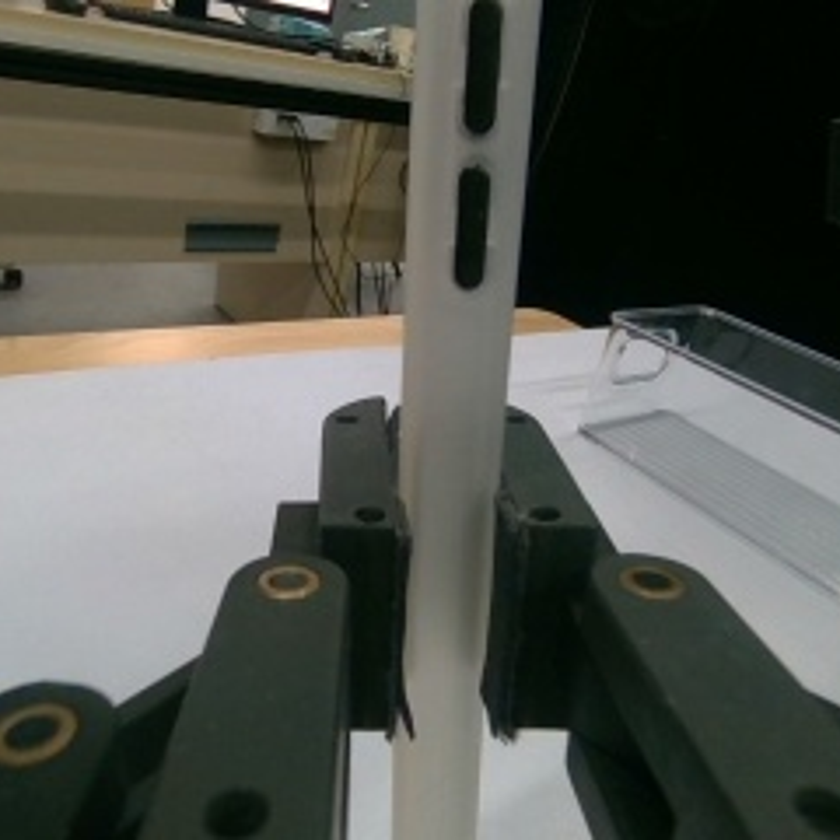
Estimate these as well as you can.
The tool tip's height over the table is 5.1 inches.
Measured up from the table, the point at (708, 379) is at 2.5 inches.
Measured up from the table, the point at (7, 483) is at 0.0 inches.
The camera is 7.3 inches above the table.
